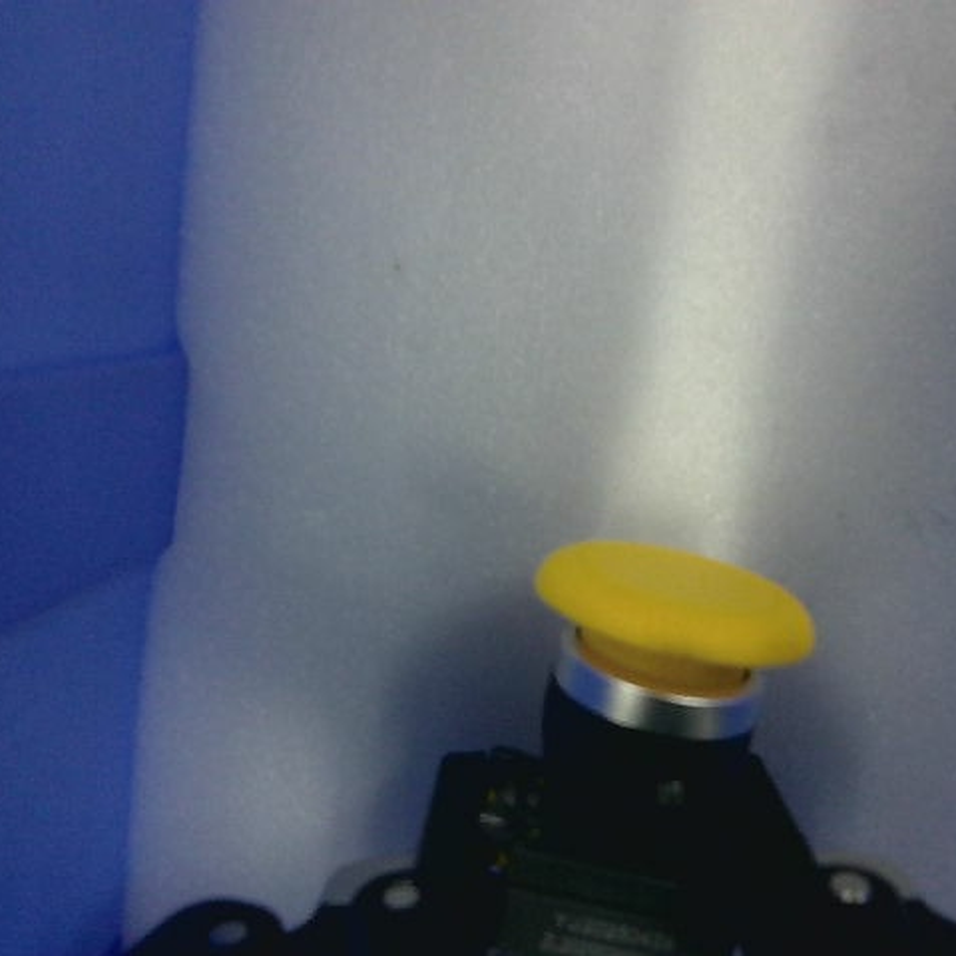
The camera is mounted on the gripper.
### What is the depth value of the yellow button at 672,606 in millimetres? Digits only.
139

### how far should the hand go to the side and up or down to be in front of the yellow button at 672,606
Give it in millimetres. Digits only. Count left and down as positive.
[-9, -41]

